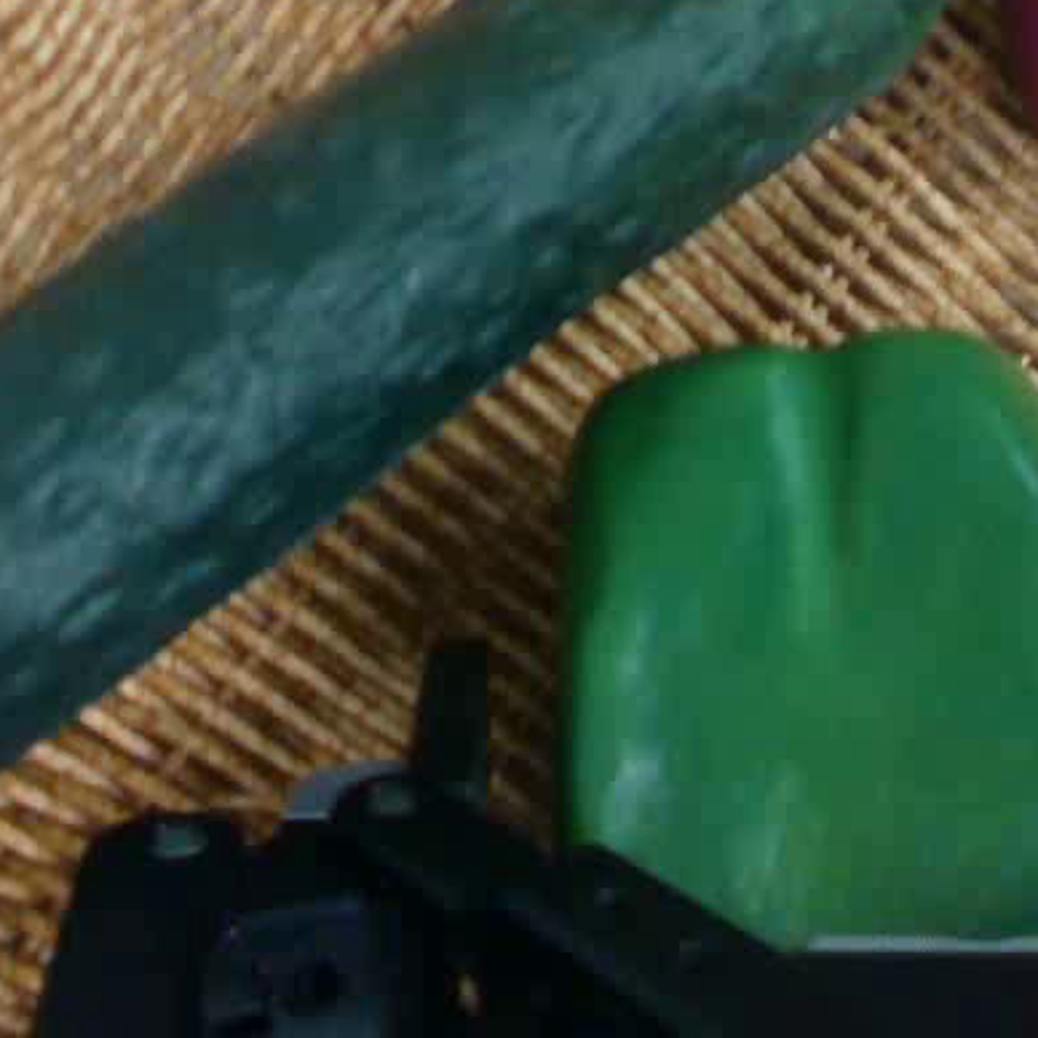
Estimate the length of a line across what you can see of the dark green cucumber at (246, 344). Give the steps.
Real size ≈ 3.5 cm
Edges: (145, 214), (359, 488)
Size in pixels = √((359 - 145)² + (488 - 214)²) = 348 px
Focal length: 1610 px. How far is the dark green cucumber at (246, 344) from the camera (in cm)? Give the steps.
Distance = focal length · real size / size in pixels = 1610 · 3.5 / 348 = 16.2 cm
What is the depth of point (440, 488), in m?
0.218
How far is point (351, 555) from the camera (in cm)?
21.5
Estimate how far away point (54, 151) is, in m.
0.201
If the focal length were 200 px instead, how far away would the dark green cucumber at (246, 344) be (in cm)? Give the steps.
Distance = focal length · real size / size in pixels = 200 · 3.5 / 348 = 2.0 cm
